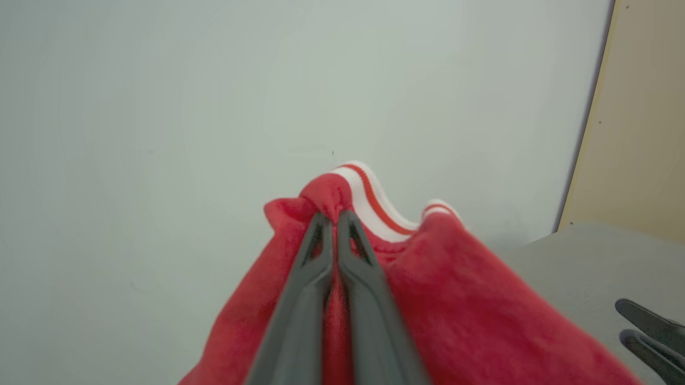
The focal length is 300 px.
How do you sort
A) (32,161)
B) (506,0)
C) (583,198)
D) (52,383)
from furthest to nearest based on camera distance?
(583,198)
(506,0)
(52,383)
(32,161)

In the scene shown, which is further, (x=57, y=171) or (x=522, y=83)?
(x=522, y=83)

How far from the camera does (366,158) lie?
73.8cm

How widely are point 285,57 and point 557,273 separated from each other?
749mm

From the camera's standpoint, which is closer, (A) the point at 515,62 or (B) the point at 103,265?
(B) the point at 103,265

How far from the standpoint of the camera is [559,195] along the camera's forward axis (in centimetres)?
138.2

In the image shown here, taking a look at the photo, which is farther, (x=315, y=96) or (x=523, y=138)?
(x=523, y=138)

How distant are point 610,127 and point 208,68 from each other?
1355mm

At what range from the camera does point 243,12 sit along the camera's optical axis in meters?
0.511

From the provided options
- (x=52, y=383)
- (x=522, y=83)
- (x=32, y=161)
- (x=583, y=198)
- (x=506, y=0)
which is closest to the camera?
(x=32, y=161)

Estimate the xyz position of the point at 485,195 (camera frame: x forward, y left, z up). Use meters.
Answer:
(1.062, -0.494, -0.011)

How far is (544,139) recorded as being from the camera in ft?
3.917

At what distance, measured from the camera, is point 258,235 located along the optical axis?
628mm

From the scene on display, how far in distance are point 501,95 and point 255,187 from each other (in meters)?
0.835

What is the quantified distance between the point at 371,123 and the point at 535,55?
0.705 m

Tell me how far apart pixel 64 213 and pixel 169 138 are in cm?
19.5

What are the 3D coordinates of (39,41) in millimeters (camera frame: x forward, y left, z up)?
(370, 412, 207)

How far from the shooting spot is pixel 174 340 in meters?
0.574

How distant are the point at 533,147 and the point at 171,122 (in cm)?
121.4

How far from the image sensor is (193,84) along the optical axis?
49.4cm

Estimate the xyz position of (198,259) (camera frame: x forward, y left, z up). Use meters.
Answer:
(0.566, 0.280, -0.131)

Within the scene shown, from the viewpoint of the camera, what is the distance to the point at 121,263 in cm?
49.0

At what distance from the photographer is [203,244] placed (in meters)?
0.566
